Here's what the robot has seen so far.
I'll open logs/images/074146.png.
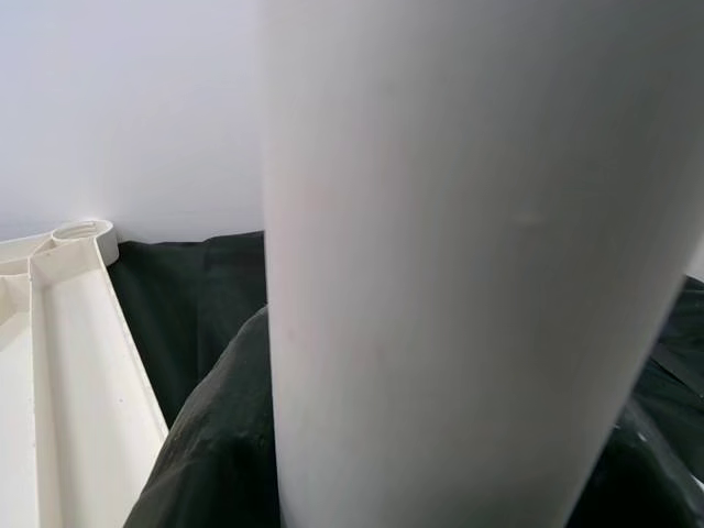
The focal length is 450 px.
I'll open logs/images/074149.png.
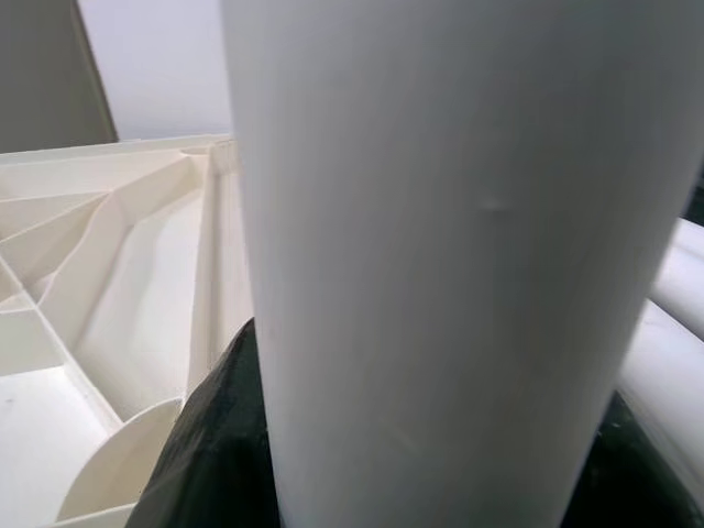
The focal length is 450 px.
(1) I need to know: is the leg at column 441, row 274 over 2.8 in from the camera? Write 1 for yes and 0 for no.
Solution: 0
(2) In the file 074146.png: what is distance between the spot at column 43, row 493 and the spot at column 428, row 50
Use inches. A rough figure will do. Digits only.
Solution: 11
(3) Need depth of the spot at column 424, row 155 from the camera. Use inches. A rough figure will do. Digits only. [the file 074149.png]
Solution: 2
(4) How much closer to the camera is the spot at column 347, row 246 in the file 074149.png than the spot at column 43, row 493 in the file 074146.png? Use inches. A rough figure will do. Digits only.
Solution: 6
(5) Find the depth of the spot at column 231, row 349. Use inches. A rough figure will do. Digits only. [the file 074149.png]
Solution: 3
